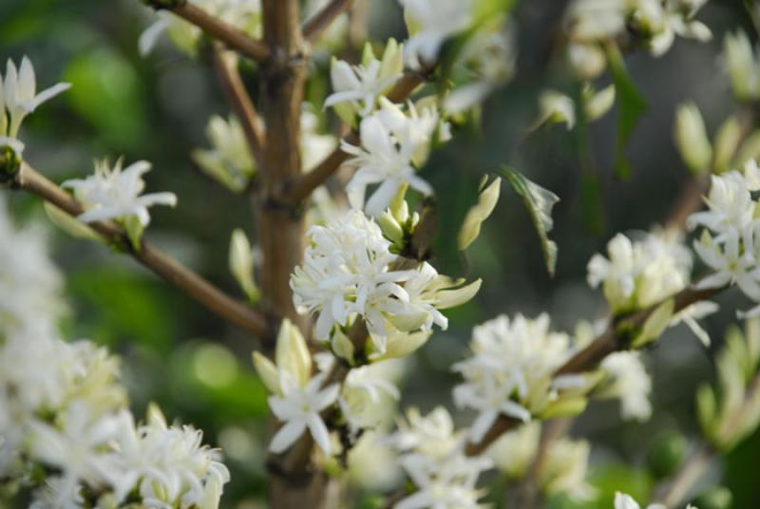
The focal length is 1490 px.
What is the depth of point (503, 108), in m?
0.367
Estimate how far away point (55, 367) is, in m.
0.462
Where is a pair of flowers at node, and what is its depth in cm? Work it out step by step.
Pixel: (370, 288)
Edges: (304, 259), (446, 322)
Size in the image = √((446 − 304)² + (322 − 259)²) = 155 px
True size ≈ 4.3 cm
Distance = focal length × true size ÷ size in the image = 1490 × 4.3 ÷ 155 = 41.3 cm
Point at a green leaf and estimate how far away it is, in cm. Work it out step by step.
Pixel: (625, 108)
Edges: (616, 46), (627, 178)
Size in the image = √((627 − 616)² + (178 − 46)²) = 132 px
True size ≈ 3.8 cm
Distance = focal length × true size ÷ size in the image = 1490 × 3.8 ÷ 132 = 42.9 cm
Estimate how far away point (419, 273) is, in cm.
41.0
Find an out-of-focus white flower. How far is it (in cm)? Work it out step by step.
Pixel: (510, 369)
Edges: (470, 438), (548, 316)
Size in the image = √((548 − 470)² + (438 − 316)²) = 145 px
True size ≈ 4.8 cm
Distance = focal length × true size ÷ size in the image = 1490 × 4.8 ÷ 145 = 49.3 cm
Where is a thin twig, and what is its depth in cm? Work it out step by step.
Pixel: (148, 255)
Edges: (17, 174), (268, 331)
Size in the image = √((268 − 17)² + (331 − 174)²) = 296 px
True size ≈ 9.6 cm
Distance = focal length × true size ÷ size in the image = 1490 × 9.6 ÷ 296 = 48.3 cm
